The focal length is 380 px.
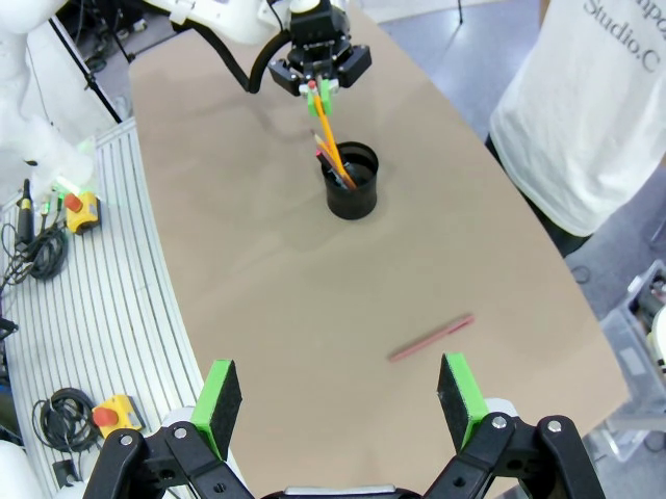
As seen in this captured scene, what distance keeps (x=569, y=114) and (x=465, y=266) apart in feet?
1.072

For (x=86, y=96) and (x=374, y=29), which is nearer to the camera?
(x=374, y=29)

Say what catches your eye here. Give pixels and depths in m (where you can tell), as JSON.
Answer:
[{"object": "black pen holder", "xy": [351, 186], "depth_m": 0.564}, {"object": "maroon pen", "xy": [430, 339], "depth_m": 0.523}, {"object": "darker pen", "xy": [326, 161], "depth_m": 0.534}, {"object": "yellow pencil", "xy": [327, 134]}, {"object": "brown worktop", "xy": [240, 270], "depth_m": 0.589}]

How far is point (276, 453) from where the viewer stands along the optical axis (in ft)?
1.596

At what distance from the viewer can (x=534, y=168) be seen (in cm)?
66.5

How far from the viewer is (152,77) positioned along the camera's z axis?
2.561 feet

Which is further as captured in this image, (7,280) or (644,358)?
(644,358)

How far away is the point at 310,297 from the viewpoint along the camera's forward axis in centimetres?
56.5

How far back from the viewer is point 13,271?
0.723 meters

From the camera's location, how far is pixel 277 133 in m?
0.678

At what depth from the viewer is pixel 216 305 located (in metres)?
0.572

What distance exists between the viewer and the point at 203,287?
584mm

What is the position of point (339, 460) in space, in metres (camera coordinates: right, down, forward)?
(0.009, 0.282, 0.477)

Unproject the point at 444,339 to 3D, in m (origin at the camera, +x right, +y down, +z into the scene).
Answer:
(0.162, 0.118, 0.526)

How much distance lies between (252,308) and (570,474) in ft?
1.743

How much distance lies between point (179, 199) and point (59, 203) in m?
0.444

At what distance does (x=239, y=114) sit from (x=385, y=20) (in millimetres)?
1964

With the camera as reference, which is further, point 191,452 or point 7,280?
point 7,280
